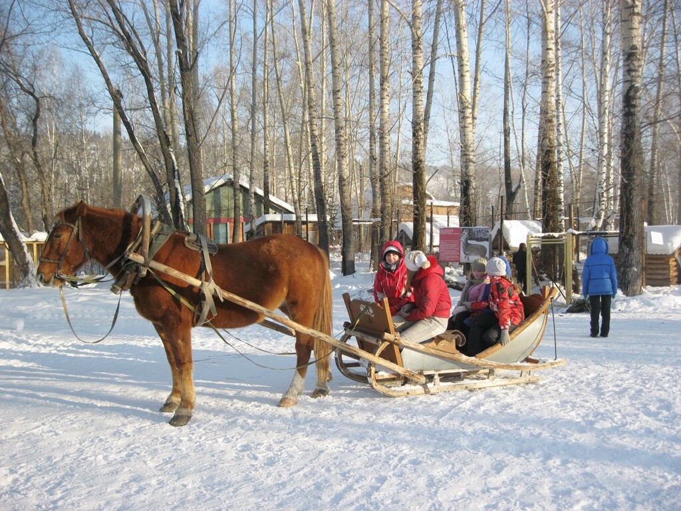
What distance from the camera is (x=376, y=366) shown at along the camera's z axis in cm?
525

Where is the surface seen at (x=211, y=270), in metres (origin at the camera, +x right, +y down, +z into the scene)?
(-1.22, 0.14, 5.00)

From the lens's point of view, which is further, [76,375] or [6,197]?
[6,197]

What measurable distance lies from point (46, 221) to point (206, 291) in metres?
17.8

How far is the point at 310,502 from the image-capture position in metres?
3.11

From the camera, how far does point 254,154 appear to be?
23250 mm

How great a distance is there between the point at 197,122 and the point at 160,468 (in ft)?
39.5

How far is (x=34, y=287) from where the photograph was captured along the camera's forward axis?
14789 mm

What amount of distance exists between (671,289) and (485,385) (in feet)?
41.7

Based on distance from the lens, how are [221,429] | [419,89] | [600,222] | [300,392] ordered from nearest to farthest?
[221,429] < [300,392] < [419,89] < [600,222]

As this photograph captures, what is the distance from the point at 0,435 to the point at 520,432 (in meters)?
4.30

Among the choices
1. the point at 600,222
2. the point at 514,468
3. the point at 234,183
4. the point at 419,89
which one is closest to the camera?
the point at 514,468

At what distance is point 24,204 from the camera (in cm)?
2114

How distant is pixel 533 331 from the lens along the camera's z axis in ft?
18.1

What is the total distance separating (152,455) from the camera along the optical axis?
155 inches

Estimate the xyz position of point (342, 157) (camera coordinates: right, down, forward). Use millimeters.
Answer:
(72, -3055, 16375)

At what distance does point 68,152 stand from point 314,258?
4174cm

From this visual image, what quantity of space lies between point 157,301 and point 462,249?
33.6 feet

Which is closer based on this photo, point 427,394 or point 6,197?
point 427,394

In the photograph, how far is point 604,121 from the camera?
18.6 meters

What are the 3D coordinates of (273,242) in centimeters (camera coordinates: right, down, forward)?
(-68, -13, 532)

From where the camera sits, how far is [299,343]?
17.9ft

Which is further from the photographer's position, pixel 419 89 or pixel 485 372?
pixel 419 89
